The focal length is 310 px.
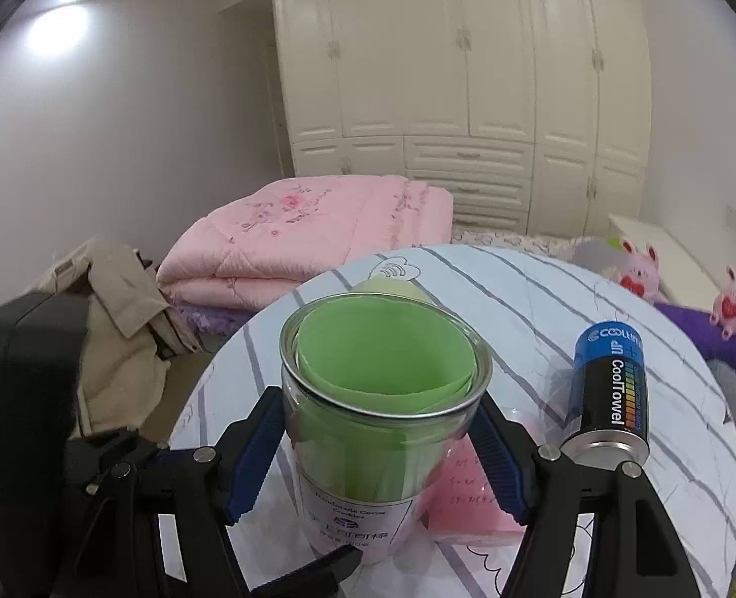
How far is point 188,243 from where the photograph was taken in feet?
3.032

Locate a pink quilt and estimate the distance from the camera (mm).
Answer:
(304,234), 904 mm

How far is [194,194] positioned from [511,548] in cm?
294.7

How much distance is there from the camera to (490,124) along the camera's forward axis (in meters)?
1.491

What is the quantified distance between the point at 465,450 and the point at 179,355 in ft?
2.646

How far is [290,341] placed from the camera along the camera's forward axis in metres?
0.097

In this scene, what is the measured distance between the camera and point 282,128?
3.086m

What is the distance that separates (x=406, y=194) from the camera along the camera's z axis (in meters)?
1.279

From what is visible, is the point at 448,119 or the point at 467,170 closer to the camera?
the point at 448,119

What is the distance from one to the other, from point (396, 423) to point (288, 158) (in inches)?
145.80

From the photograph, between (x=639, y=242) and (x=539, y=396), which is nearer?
(x=539, y=396)

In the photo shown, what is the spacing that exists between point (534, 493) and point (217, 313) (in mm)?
1071

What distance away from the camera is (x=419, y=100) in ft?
5.081

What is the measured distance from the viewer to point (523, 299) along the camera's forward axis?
1.039 ft

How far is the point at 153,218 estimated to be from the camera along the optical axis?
202.1cm

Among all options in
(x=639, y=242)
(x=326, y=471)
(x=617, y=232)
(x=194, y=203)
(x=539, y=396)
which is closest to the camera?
(x=326, y=471)

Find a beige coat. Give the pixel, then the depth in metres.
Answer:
[116,320], 0.545 metres

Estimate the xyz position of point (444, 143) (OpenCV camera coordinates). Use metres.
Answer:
(0.443, -0.924, 1.657)

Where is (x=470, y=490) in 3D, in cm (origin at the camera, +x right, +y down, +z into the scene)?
(4.8, 9.0, 12.2)
